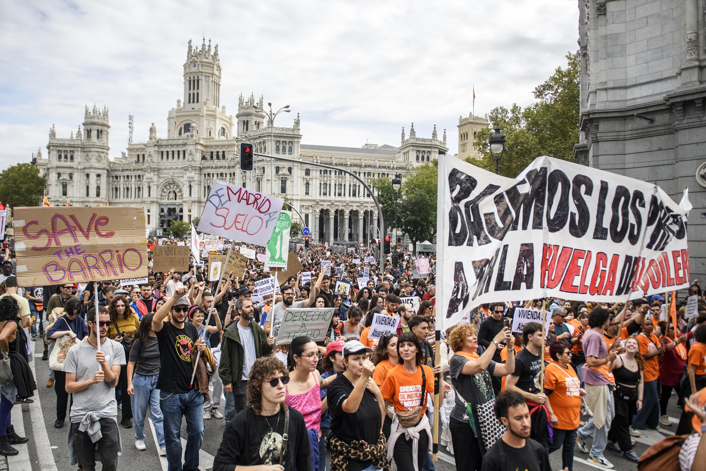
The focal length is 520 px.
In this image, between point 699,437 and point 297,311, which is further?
point 297,311

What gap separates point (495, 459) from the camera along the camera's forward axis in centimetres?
359

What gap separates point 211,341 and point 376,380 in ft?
17.7

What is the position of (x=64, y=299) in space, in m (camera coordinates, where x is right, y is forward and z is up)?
(-5.53, 9.95, -1.22)

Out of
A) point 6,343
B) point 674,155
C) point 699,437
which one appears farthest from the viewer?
point 674,155

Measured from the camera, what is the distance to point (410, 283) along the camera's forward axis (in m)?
16.2

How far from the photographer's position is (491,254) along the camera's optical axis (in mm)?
4738

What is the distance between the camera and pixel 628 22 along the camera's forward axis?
17875 mm

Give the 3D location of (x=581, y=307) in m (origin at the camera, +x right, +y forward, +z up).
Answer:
(4.53, 10.28, -1.42)

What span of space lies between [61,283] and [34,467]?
94.5 inches

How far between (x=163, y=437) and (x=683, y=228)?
687cm

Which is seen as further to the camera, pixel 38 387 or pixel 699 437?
pixel 38 387

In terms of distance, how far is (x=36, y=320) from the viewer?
1340 cm

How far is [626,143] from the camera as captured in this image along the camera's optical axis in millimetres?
18094

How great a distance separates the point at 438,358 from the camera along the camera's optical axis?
4539mm

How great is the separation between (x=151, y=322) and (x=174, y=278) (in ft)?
20.5

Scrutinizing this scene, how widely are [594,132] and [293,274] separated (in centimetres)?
1312

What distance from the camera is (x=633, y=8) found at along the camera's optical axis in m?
17.8

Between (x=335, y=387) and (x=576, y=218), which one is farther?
(x=576, y=218)

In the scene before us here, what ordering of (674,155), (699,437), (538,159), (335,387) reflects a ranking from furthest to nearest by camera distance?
(674,155), (538,159), (335,387), (699,437)

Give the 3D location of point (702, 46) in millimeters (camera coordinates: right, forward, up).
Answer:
(10475, 15570, 5669)

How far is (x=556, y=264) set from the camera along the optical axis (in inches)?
199

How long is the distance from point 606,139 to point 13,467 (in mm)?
18850
